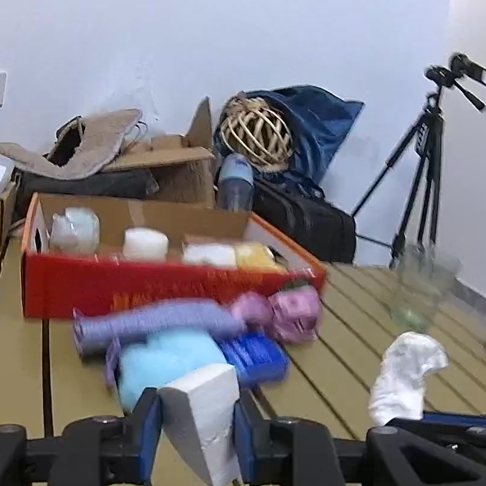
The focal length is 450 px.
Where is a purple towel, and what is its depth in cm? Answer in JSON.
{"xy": [94, 335], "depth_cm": 33.7}
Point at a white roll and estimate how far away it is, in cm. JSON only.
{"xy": [141, 243], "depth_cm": 58.3}
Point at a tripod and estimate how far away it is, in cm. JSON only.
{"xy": [427, 130], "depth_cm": 107.1}
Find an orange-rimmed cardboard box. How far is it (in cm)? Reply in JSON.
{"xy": [101, 284], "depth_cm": 41.1}
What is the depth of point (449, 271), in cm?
51.7
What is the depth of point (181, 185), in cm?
81.8
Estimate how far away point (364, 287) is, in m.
0.681
